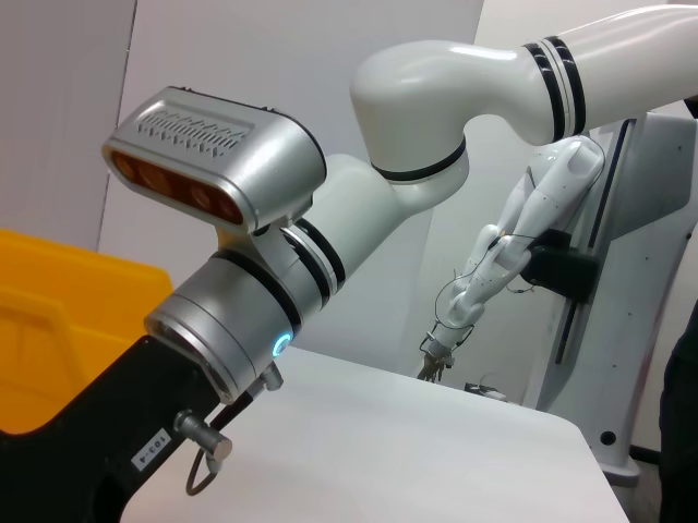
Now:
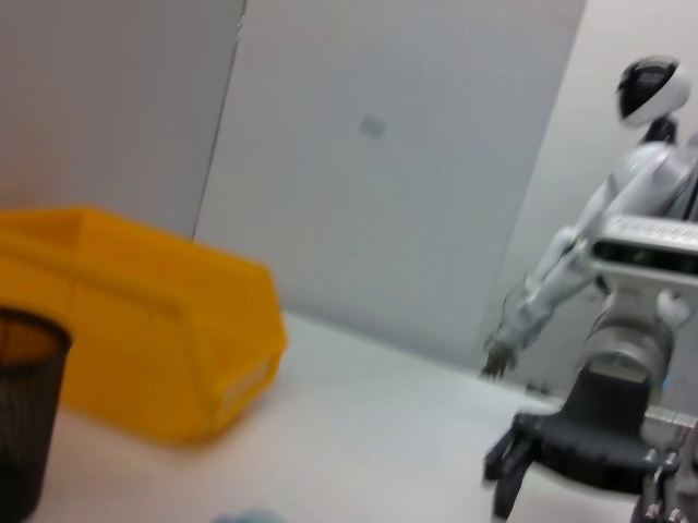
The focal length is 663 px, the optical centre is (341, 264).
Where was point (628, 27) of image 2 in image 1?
[534, 24]
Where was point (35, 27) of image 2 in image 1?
out of view
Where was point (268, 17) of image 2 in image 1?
[160, 11]
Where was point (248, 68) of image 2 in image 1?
[142, 65]
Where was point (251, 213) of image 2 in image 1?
[158, 220]
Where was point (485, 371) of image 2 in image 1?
[423, 371]
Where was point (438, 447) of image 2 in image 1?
[367, 447]
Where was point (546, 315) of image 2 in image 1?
[478, 310]
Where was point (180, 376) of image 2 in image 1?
[61, 394]
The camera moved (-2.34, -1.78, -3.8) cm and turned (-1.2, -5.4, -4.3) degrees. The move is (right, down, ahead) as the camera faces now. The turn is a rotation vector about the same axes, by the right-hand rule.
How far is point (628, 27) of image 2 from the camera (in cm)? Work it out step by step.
Match in image 1: (534, 24)
Lens distortion: small
Corrected for the turn = (534, 24) rotated by (1.2, 5.4, 4.3) degrees = (625, 18)
Shift in y = 18 - 27 = -9 px, too small to triangulate
Depth by eye ~ 221.6 cm
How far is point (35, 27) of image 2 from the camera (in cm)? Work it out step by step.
Match in image 1: out of view, so can't triangulate
Depth by eye ~ 51.2 cm
